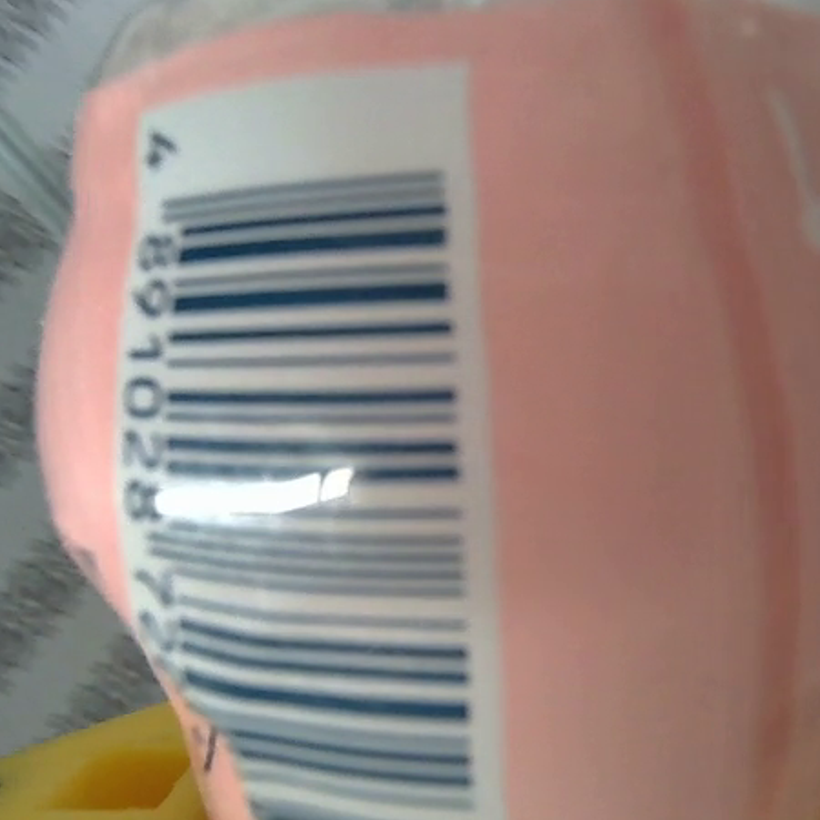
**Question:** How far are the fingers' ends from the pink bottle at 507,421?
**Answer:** 56 mm.

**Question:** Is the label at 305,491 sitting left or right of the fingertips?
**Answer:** Left.

